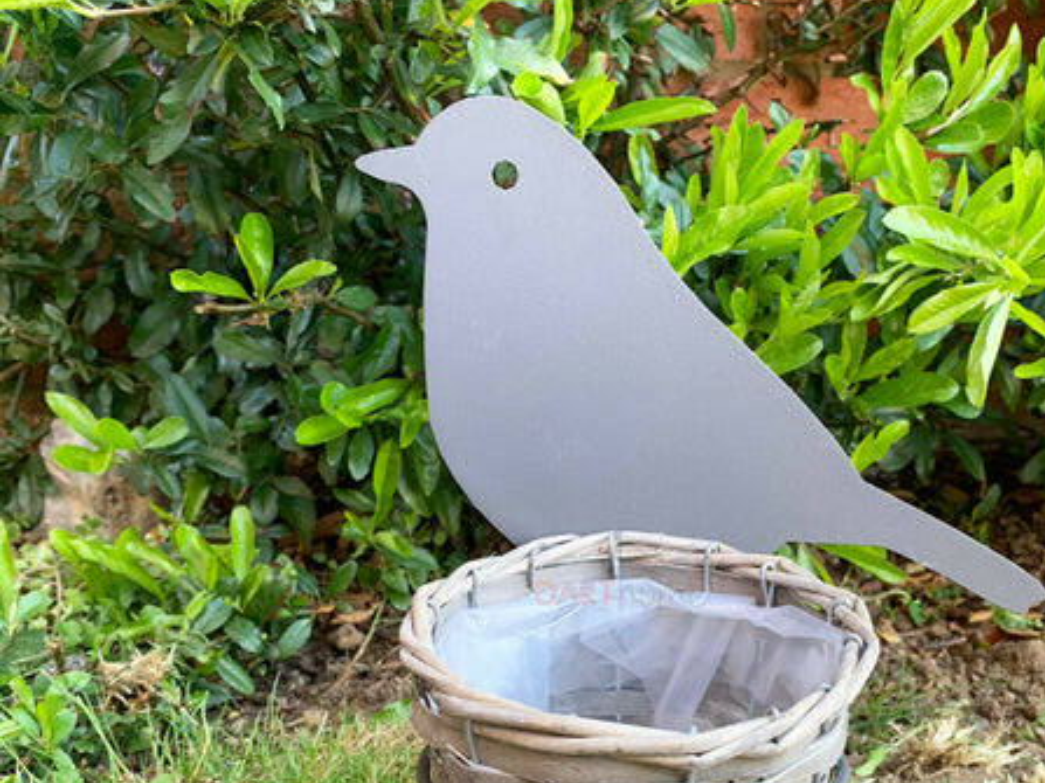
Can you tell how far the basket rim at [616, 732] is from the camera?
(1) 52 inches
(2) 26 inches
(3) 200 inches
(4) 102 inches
2
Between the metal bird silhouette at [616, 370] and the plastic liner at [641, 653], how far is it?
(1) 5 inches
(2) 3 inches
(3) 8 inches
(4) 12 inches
1
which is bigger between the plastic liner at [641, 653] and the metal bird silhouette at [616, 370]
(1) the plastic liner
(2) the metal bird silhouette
2
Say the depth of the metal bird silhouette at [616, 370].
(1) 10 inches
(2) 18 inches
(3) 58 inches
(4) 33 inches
4
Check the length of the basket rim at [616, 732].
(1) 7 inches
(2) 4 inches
1
